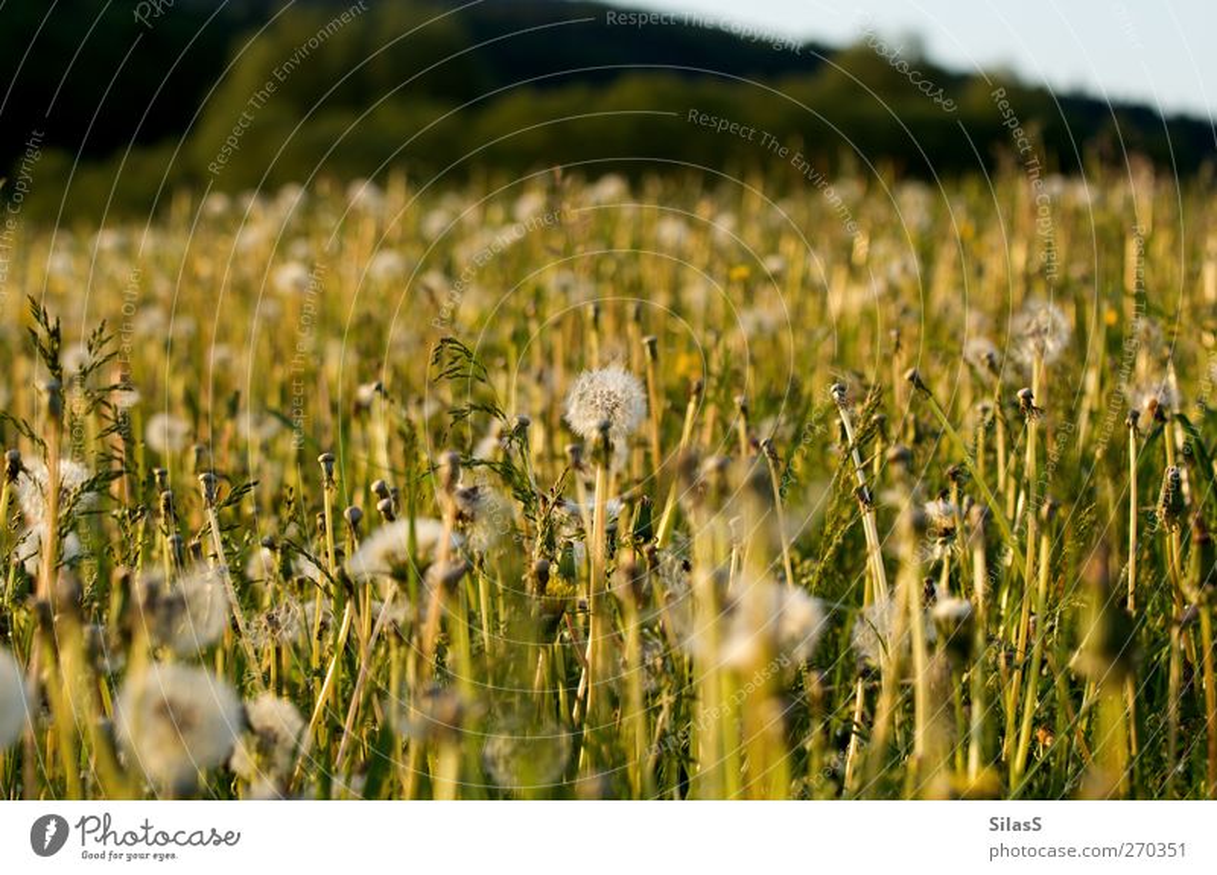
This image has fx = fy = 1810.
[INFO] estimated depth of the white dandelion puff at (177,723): 0.647 m.
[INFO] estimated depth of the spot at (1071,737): 0.771 m.
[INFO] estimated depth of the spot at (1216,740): 0.753 m.
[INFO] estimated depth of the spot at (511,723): 0.712 m.
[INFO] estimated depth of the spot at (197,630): 0.802 m.
